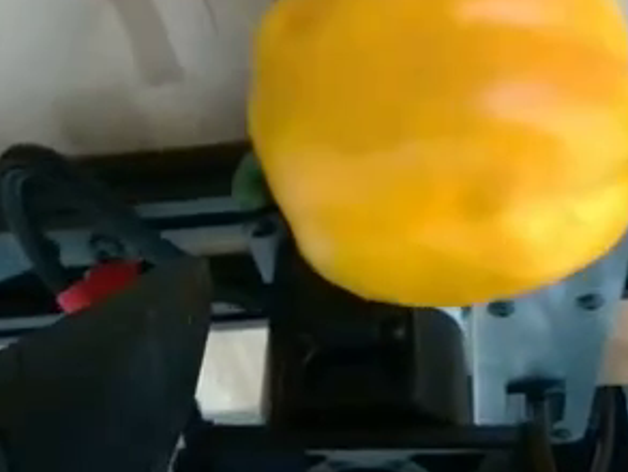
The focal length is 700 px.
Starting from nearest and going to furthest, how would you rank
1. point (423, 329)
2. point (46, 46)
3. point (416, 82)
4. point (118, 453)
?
point (118, 453)
point (416, 82)
point (423, 329)
point (46, 46)

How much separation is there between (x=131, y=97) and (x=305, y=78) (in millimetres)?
92

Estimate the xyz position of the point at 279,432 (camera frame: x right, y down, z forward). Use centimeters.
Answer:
(-0.7, 4.4, 16.5)

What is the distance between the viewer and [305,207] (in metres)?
0.137

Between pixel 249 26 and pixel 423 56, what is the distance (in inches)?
2.91

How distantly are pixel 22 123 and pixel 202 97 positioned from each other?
0.057 meters

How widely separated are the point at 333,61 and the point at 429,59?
1.8 centimetres

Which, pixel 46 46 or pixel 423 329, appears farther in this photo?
pixel 46 46

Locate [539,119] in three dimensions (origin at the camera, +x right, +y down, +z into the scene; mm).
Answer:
(41, -21, 123)

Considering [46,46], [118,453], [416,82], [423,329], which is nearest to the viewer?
[118,453]

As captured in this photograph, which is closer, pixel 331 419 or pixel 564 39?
pixel 564 39

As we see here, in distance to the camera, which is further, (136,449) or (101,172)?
(101,172)

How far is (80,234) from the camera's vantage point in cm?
20.6

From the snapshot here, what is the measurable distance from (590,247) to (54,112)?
0.159 metres

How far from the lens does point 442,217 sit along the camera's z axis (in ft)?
0.410

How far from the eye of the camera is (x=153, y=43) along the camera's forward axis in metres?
0.193

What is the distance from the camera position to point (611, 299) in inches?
9.31

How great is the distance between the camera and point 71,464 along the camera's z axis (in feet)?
0.242

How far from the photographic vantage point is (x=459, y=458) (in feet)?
0.478

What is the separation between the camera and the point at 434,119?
122 millimetres

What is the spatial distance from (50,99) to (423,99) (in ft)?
0.431

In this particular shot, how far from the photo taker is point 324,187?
0.131m

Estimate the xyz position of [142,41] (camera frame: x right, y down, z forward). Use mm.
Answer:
(-46, -53, 193)
